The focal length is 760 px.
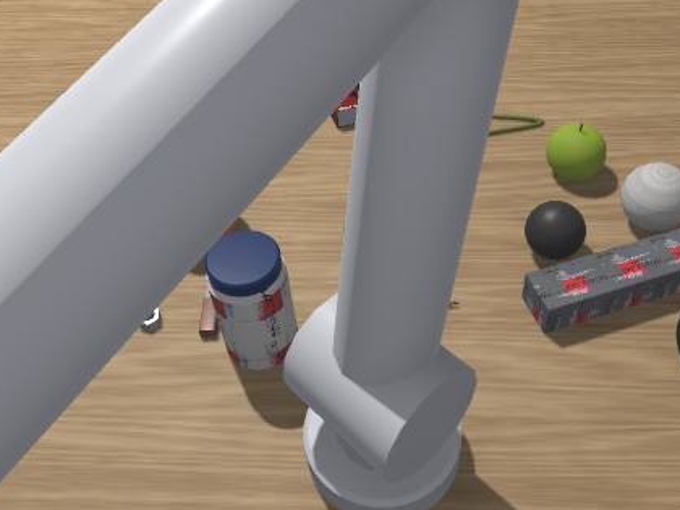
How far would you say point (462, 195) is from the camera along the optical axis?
0.404 m

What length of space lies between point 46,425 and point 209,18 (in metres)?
0.137

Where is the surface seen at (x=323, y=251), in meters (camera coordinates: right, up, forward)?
(-0.017, 0.004, 0.761)

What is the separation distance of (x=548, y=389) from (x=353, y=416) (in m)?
0.218

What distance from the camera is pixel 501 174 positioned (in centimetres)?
81.6

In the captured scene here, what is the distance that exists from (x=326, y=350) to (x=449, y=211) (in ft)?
0.517

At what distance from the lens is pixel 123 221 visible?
22.8cm

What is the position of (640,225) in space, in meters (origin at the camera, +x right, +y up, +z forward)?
(0.290, 0.028, 0.731)

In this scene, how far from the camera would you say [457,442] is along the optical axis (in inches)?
22.94

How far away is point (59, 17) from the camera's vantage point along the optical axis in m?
1.092

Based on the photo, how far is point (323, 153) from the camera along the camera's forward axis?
85.8 centimetres

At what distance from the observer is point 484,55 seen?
0.346m

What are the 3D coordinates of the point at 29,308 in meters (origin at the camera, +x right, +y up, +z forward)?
(-0.088, -0.015, 0.219)

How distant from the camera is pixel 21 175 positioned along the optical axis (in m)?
0.226

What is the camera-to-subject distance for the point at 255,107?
24.3 cm

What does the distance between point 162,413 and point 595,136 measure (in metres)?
0.494

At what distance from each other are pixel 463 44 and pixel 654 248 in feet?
1.408
